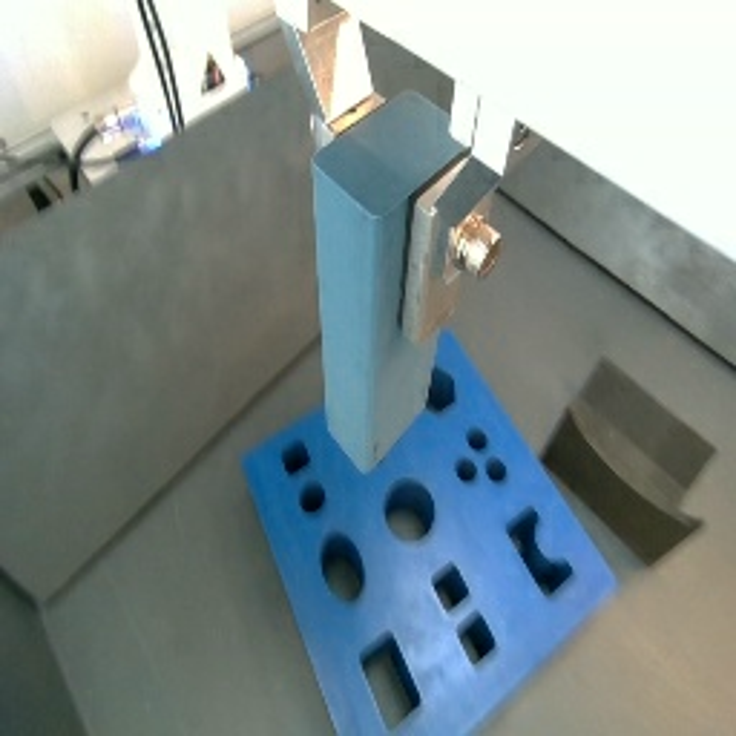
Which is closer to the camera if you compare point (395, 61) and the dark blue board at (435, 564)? The dark blue board at (435, 564) is closest.
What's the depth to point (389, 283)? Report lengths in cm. 13.3cm.
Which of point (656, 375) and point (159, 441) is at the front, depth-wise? Point (159, 441) is closer.
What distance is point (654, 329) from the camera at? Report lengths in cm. Depth: 52.8cm.
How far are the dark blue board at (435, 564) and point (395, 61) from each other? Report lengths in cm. Best guess: 44.0cm.
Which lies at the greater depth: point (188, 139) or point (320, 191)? Point (188, 139) is further.
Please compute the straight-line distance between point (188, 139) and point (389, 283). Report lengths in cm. Around 36.4cm, point to point.
